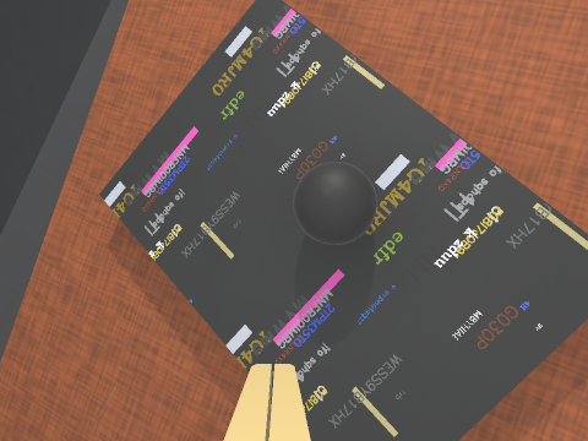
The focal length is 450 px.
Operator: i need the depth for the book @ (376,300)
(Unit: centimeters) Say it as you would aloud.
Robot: Twenty-three centimetres.
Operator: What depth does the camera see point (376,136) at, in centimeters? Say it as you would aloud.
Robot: Twenty-three centimetres.
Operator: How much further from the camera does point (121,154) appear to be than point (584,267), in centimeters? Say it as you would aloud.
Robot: Twelve centimetres.
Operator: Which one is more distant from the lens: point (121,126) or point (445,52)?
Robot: Point (121,126).
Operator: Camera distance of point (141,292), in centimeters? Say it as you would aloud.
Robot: Thirty centimetres.
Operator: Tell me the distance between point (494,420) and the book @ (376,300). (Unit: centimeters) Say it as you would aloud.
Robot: Eight centimetres.
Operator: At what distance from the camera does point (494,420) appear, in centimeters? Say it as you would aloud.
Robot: Twenty-two centimetres.
